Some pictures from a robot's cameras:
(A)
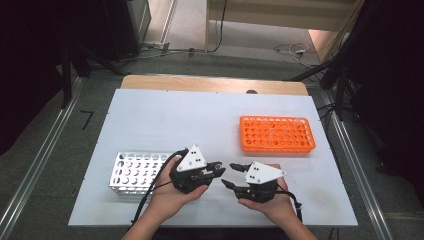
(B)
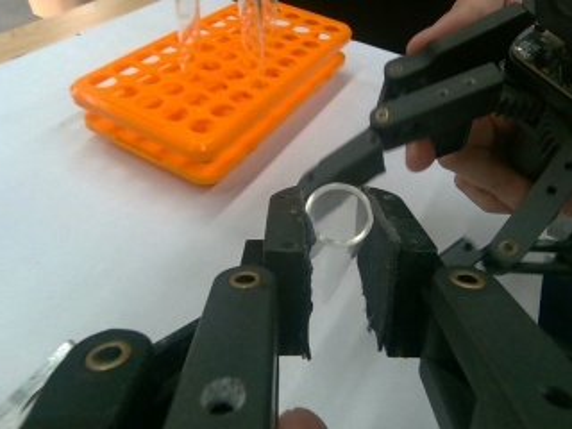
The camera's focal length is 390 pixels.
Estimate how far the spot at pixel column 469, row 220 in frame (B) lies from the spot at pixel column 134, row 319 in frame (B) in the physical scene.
The spot at pixel column 134, row 319 in frame (B) and the spot at pixel column 469, row 220 in frame (B) sit about 237 millimetres from each other.
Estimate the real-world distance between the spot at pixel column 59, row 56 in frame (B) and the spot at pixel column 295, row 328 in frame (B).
Measured point to point, the spot at pixel column 59, row 56 in frame (B) and the spot at pixel column 295, row 328 in frame (B) are 432 millimetres apart.
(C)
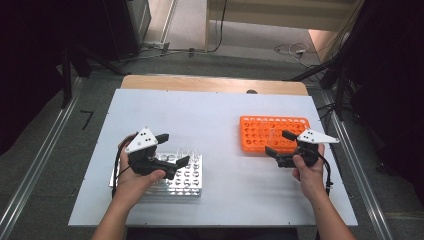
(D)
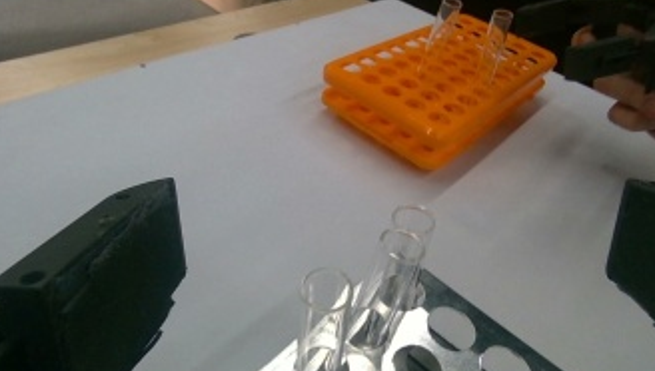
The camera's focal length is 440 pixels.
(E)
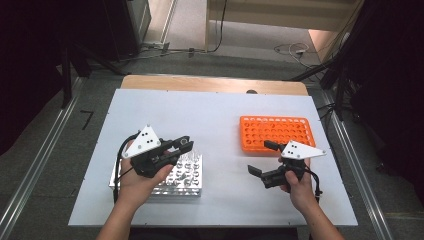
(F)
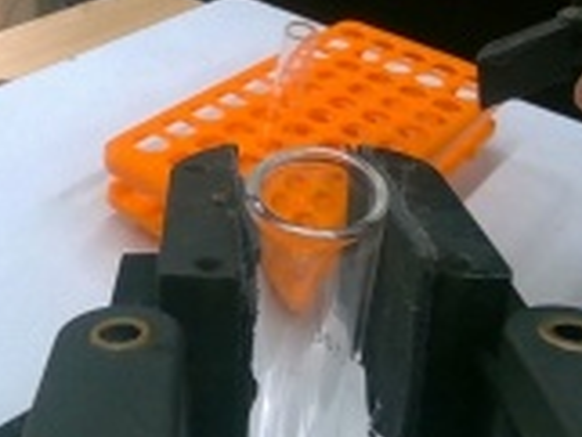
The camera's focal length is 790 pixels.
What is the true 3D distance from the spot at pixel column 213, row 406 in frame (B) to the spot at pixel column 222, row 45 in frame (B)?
Measured point to point, the spot at pixel column 213, row 406 in frame (B) and the spot at pixel column 222, row 45 in frame (B) are 337 millimetres apart.
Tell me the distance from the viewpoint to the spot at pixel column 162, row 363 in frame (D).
Relative to the camera, the spot at pixel column 162, row 363 in frame (D) sits at a depth of 213 millimetres.
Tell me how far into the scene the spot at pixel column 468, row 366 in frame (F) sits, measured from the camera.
Measured from the camera, the spot at pixel column 468, row 366 in frame (F) is 81 millimetres away.
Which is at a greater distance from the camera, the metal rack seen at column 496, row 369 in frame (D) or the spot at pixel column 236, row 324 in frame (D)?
When the metal rack seen at column 496, row 369 in frame (D) and the spot at pixel column 236, row 324 in frame (D) are compared by camera distance, the farther is the spot at pixel column 236, row 324 in frame (D).
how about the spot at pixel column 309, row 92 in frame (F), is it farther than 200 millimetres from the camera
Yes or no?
Yes
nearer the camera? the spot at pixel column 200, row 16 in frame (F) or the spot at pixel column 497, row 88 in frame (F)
Out of the spot at pixel column 200, row 16 in frame (F) and the spot at pixel column 497, row 88 in frame (F), closest to the camera is the spot at pixel column 497, row 88 in frame (F).
